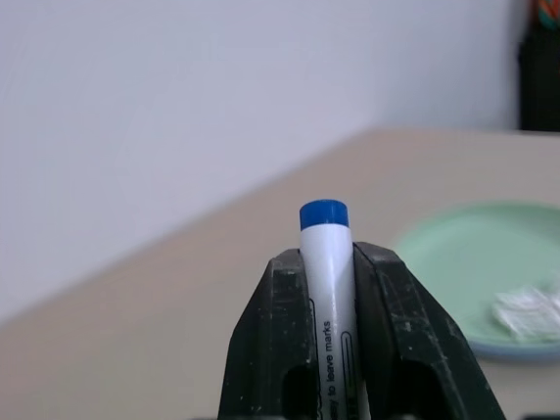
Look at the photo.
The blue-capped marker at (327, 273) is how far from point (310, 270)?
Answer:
4 millimeters
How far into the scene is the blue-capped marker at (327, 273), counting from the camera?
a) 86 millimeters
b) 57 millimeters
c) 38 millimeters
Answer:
a)
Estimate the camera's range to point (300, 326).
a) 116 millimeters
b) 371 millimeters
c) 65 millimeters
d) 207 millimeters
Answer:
c)
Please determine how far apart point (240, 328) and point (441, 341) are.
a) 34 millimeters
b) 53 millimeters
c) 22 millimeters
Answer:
a)
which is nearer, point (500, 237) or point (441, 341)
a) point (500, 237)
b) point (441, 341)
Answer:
b)
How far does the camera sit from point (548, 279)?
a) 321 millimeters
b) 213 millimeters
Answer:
a)
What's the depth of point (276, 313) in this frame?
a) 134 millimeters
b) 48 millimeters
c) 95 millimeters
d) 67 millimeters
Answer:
d)
